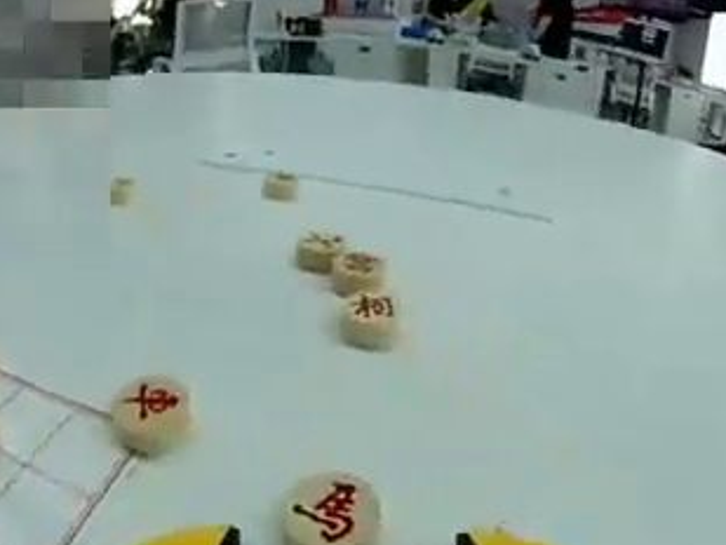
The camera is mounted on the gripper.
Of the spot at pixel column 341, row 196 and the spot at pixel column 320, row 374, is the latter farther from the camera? no
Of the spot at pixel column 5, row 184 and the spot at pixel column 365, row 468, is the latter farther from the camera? no
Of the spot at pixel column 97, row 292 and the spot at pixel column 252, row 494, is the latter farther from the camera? no
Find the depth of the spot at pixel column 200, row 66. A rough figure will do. 2397 mm
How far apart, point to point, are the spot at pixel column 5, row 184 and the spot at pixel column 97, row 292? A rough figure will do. 263 mm
